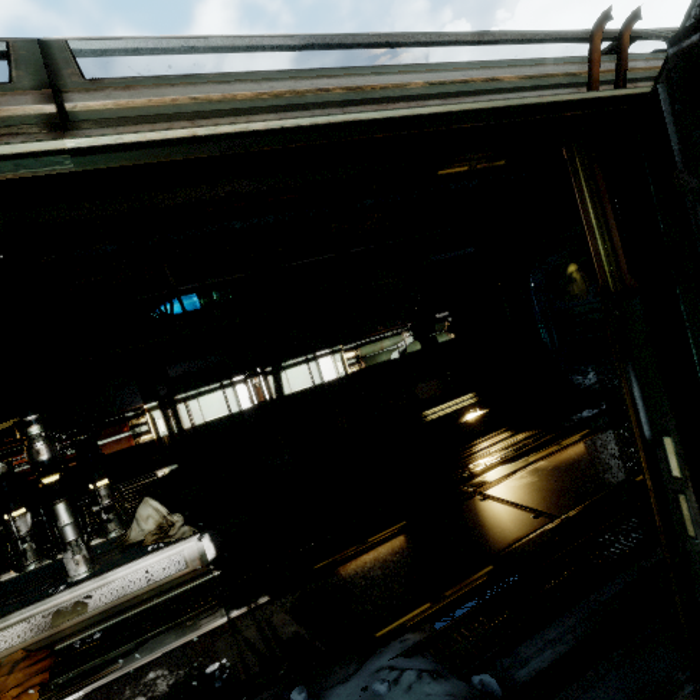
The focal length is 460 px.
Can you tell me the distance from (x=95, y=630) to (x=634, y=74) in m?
7.47

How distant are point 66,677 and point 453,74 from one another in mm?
6478

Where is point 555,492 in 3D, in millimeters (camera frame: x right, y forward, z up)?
(2603, 5818, -1817)

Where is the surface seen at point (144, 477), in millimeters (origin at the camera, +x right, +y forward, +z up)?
(-3726, 8229, -2333)

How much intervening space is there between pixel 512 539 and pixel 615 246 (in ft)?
13.8

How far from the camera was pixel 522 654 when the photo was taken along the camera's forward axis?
3395 millimetres

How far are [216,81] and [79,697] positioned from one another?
18.5 feet

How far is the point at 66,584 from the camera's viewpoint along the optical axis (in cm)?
632

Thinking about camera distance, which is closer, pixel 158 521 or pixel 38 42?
pixel 38 42

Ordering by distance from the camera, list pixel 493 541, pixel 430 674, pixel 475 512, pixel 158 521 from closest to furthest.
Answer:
pixel 430 674 < pixel 493 541 < pixel 475 512 < pixel 158 521

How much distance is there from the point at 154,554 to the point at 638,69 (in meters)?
7.38

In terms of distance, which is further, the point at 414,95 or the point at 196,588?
the point at 196,588

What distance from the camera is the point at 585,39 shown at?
3065 mm

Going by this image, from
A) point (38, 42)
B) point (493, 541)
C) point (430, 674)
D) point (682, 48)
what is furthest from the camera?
point (493, 541)

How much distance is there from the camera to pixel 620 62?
1723 millimetres

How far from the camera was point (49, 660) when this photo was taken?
5079mm

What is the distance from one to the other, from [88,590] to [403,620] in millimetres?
4590

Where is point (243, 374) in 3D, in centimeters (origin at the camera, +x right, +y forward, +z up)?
(-211, 908, -50)

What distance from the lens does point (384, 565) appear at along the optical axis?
5240 mm

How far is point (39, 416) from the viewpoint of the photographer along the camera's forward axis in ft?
21.0

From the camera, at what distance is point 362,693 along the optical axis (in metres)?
3.37

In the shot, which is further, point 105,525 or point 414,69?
point 105,525

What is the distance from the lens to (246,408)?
356 inches
